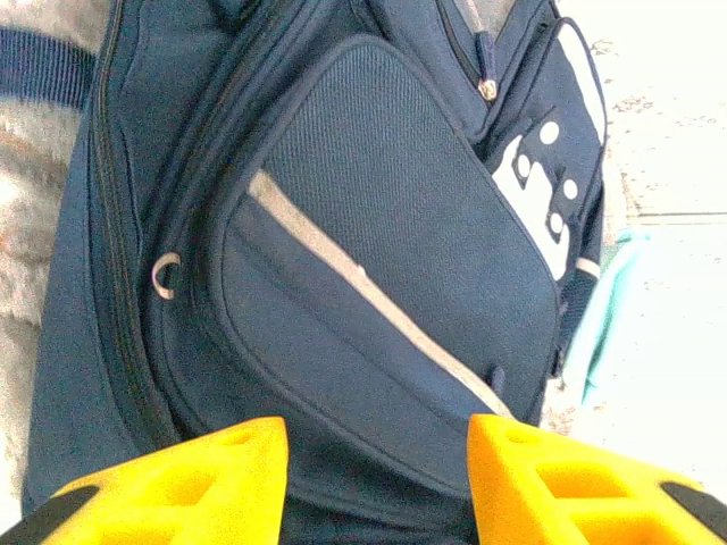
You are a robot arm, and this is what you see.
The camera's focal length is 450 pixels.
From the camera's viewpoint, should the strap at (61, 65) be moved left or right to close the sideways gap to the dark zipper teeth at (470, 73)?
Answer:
right
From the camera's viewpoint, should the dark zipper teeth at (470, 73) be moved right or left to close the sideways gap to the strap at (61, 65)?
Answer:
left
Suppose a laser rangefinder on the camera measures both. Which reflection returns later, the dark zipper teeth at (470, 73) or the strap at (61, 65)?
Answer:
the dark zipper teeth
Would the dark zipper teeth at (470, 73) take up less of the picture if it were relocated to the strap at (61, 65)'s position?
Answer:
no
